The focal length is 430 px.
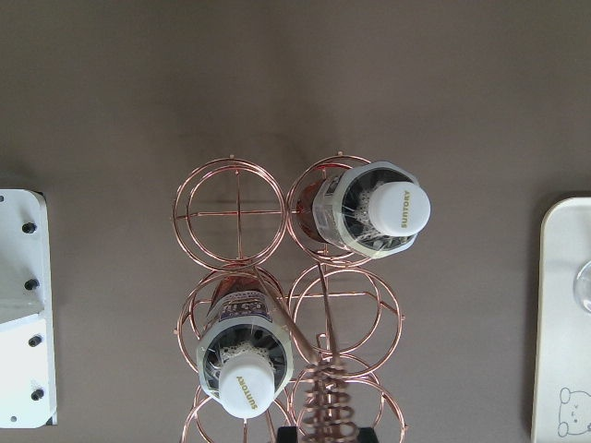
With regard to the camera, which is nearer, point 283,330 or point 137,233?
point 283,330

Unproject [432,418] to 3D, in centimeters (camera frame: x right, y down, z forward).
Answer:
(15.5, 22.0, 48.5)

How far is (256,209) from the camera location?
1.500 feet

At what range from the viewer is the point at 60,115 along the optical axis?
1.451 ft

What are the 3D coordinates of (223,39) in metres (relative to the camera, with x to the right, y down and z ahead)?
(-0.074, -0.189, 0.439)

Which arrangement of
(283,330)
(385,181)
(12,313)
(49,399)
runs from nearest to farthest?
(385,181) < (283,330) < (12,313) < (49,399)

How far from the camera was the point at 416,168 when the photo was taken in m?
0.457

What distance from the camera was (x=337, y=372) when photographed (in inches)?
10.11

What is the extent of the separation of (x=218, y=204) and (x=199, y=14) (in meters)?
0.194

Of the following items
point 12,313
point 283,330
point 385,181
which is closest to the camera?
point 385,181

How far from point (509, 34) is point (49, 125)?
48.6 cm

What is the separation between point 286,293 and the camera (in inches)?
18.41

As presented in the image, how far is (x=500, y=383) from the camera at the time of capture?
48.3 cm

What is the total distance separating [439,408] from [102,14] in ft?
1.818

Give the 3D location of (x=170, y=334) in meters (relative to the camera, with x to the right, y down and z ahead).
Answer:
(-0.137, 0.121, 0.469)

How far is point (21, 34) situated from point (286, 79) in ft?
0.895

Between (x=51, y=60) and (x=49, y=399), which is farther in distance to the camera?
(x=49, y=399)

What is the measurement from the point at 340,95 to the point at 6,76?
34.4cm

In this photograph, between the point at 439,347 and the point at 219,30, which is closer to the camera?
the point at 219,30

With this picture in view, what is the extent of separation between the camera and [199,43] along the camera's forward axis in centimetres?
43.8

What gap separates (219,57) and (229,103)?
0.155 feet

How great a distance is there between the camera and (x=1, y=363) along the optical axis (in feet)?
1.505

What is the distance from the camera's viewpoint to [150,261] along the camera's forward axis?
46.0cm
